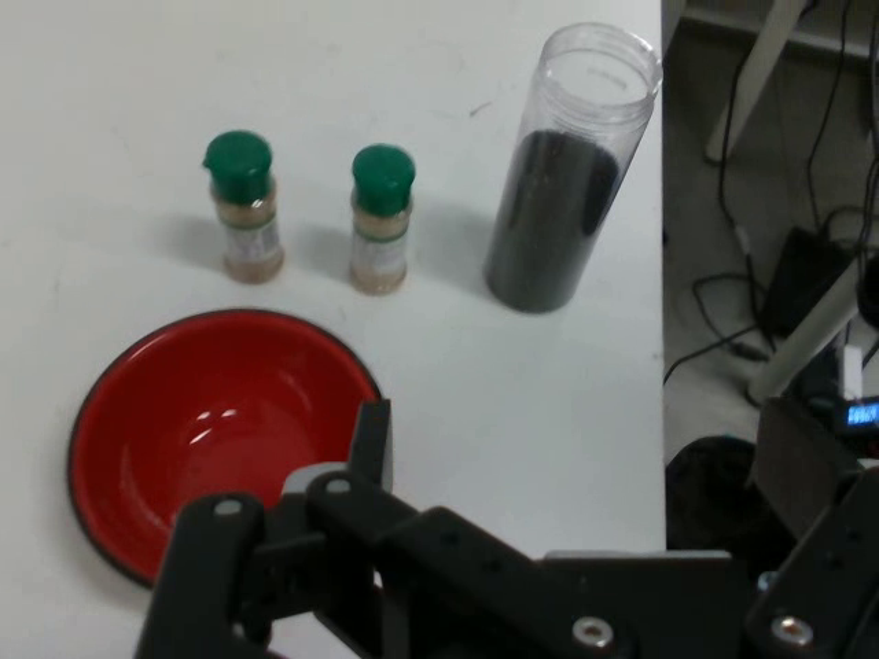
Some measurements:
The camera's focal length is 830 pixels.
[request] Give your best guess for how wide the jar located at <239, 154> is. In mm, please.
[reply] 33 millimeters.
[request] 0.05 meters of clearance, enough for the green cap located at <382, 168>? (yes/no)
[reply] Yes.
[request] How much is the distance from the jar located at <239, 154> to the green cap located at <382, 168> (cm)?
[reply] 7.8 centimeters.
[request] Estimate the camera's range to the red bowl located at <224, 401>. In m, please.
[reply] 0.470 meters.
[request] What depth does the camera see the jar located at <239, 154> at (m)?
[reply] 0.459 meters.
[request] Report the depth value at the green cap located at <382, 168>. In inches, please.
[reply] 18.2 inches.
